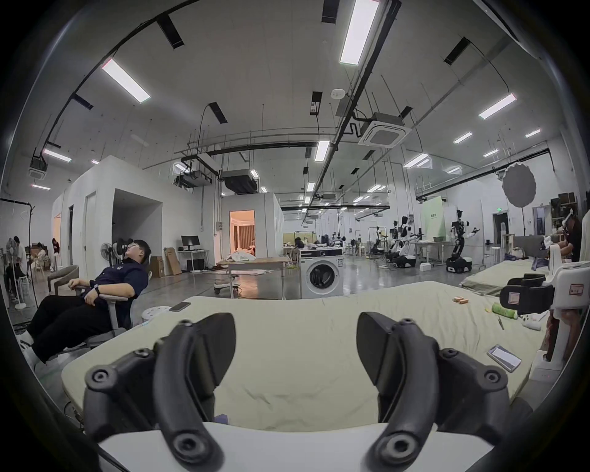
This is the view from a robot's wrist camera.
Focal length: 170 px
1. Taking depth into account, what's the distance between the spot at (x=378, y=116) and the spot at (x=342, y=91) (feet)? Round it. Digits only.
4
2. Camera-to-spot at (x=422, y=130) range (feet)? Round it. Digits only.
17
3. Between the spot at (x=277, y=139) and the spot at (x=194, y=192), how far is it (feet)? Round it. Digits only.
14
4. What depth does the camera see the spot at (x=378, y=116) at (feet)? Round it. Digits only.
10
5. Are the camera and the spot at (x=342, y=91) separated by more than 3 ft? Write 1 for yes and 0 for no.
1
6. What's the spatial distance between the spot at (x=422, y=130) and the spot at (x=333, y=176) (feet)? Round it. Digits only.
17
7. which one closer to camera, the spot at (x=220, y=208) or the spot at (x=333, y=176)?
spot at (x=220, y=208)
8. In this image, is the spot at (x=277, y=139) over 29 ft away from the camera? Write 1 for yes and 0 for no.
0
